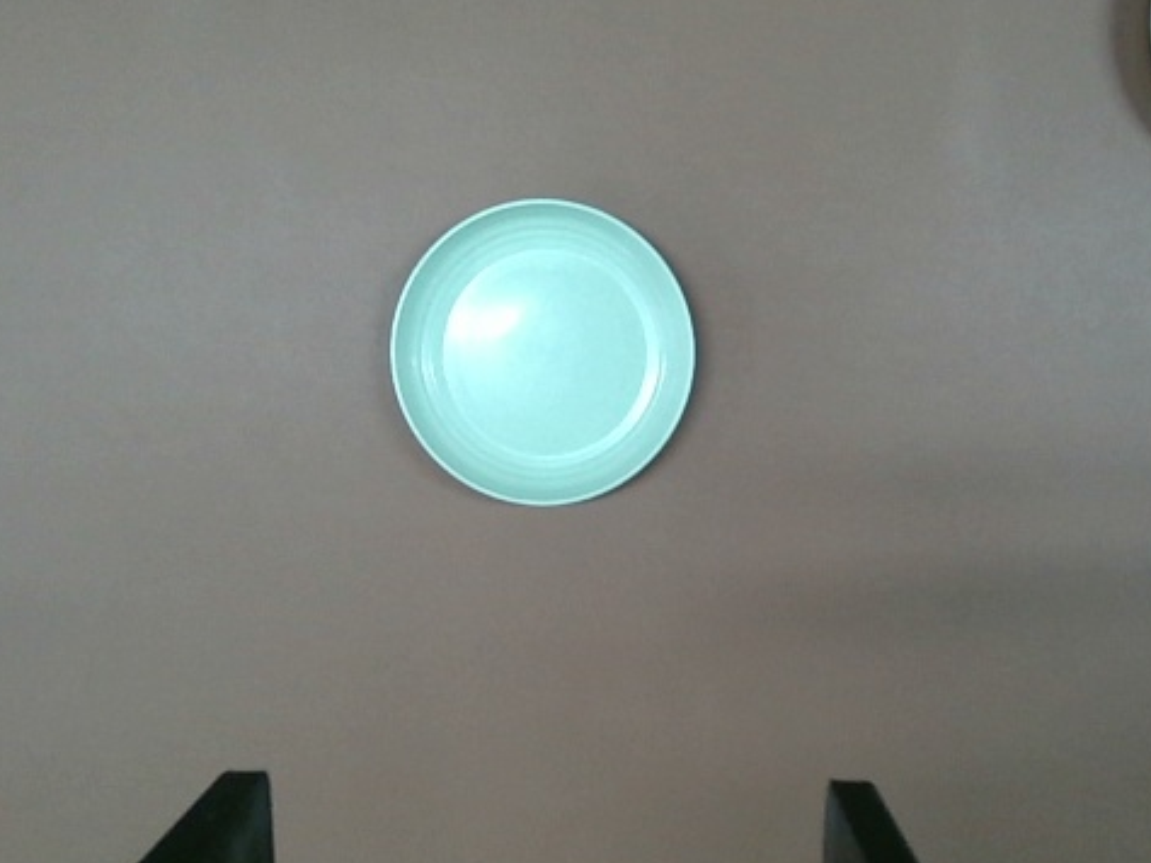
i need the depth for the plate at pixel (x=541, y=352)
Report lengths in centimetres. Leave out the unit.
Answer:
63.3
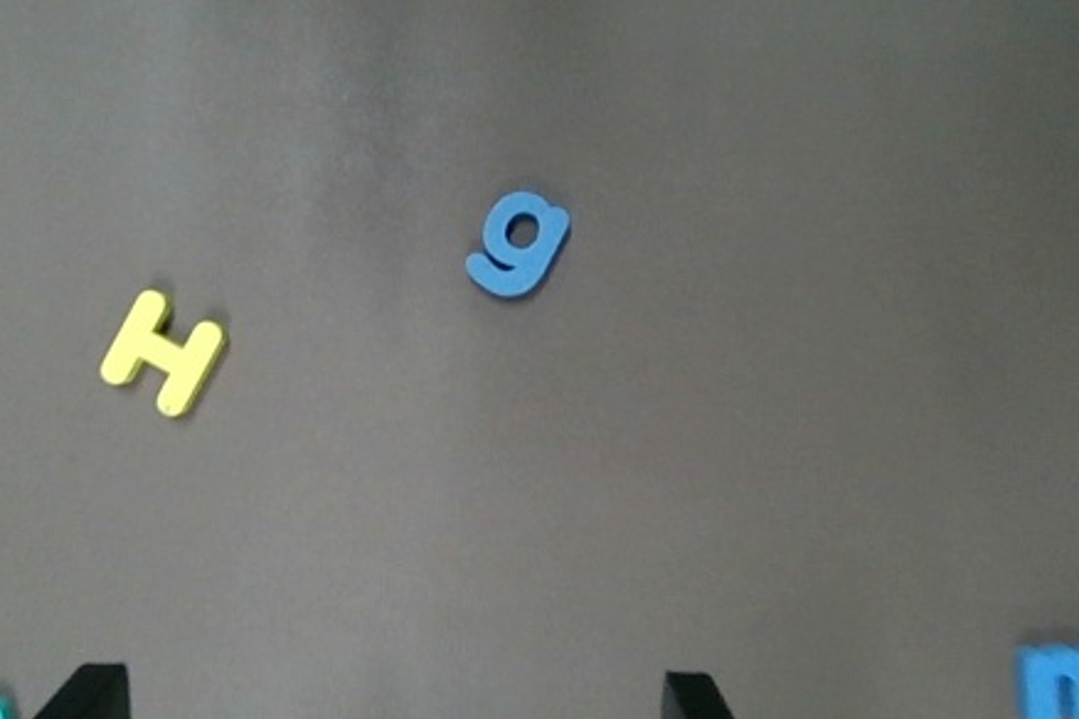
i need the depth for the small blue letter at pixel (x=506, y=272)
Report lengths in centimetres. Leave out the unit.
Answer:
29.6
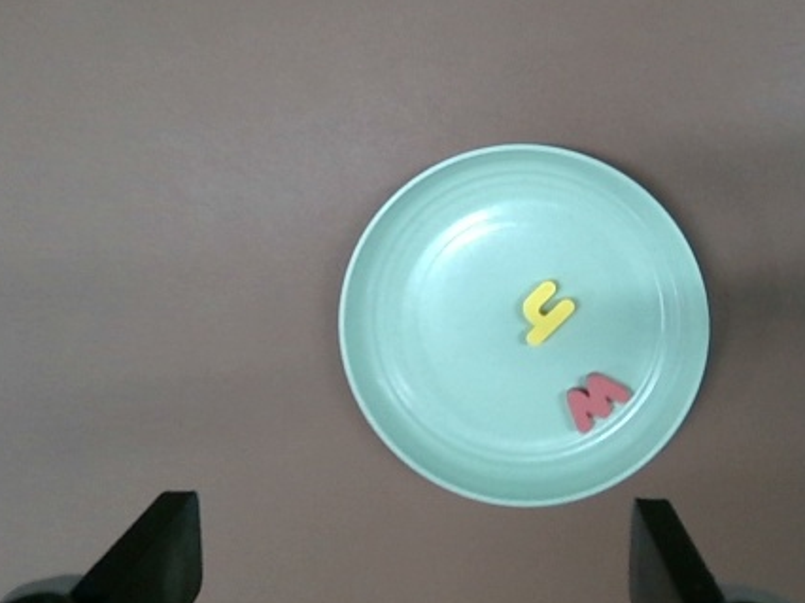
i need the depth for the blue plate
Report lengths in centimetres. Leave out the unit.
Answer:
42.2
